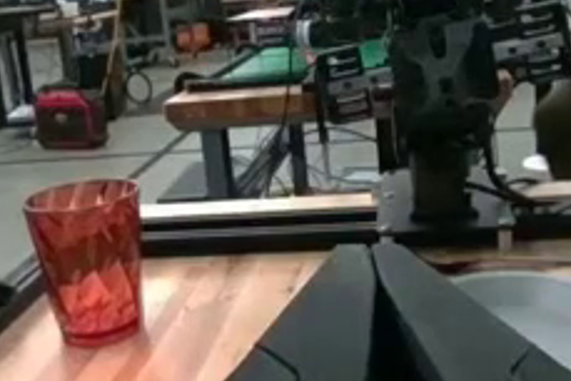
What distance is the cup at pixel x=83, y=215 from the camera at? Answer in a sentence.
From where the picture was taken, the cup at pixel x=83, y=215 is about 60.9 cm away.
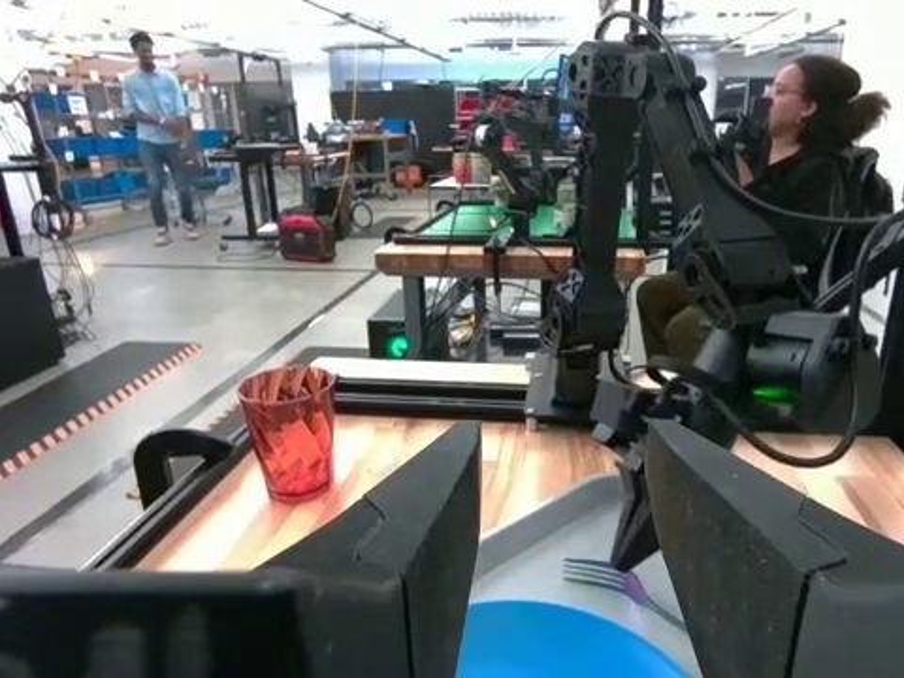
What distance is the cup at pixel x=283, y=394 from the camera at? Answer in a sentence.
From where the picture was taken, the cup at pixel x=283, y=394 is about 61.5 cm away.
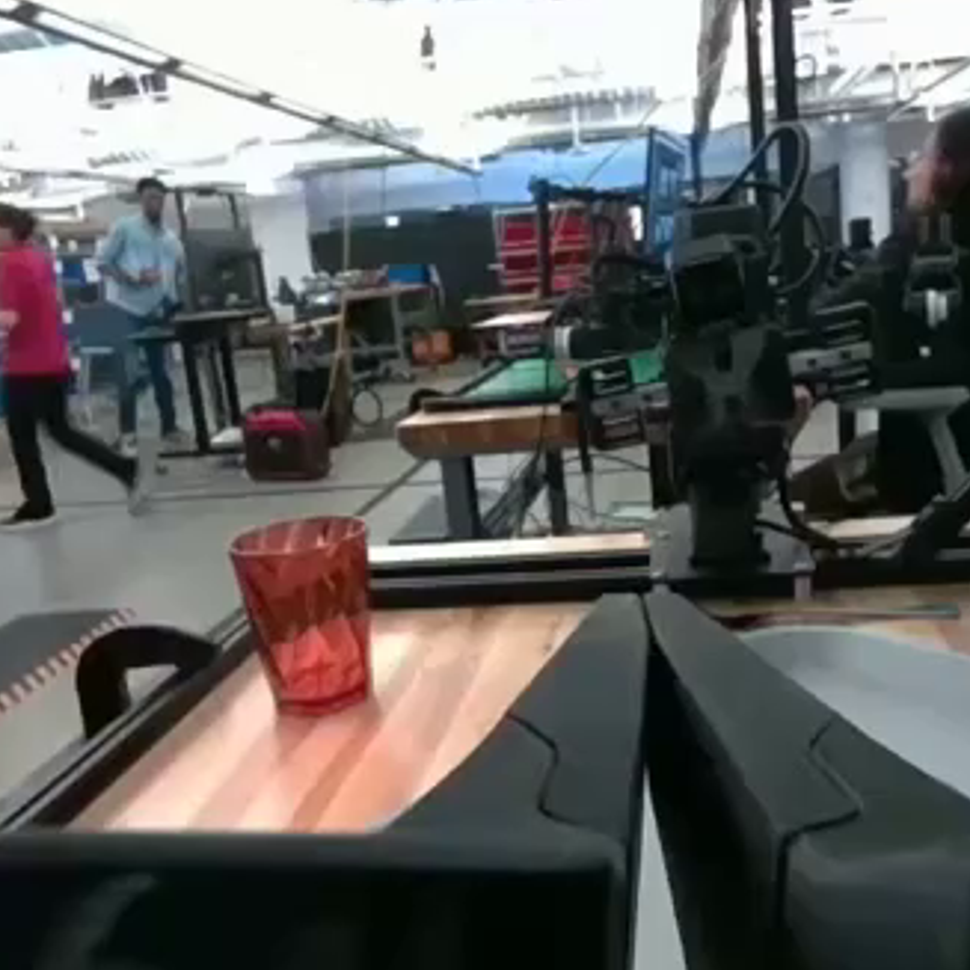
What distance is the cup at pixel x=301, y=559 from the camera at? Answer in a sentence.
From where the picture was taken, the cup at pixel x=301, y=559 is about 60.9 cm away.
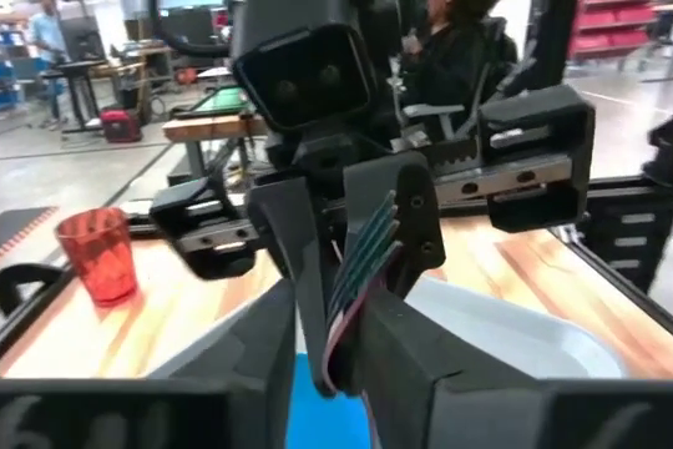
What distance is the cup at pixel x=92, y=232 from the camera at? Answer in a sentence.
From where the picture was taken, the cup at pixel x=92, y=232 is about 50.9 cm away.
